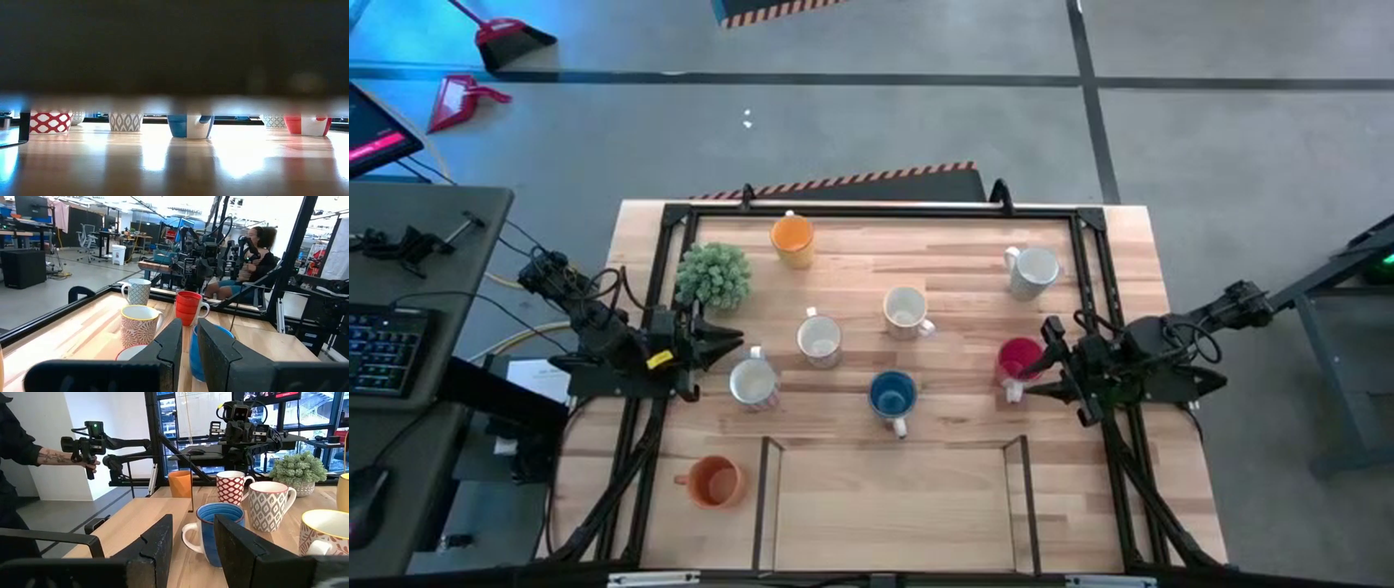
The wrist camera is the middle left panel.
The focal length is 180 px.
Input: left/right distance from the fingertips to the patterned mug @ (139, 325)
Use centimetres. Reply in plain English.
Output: Measured sideways from the fingers, the position of the patterned mug @ (139, 325) is 8.7 cm left.
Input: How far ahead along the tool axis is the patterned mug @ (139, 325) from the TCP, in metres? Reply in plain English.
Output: Looking down the gripper's axis, the fingertips are behind the patterned mug @ (139, 325) by 0.234 m.
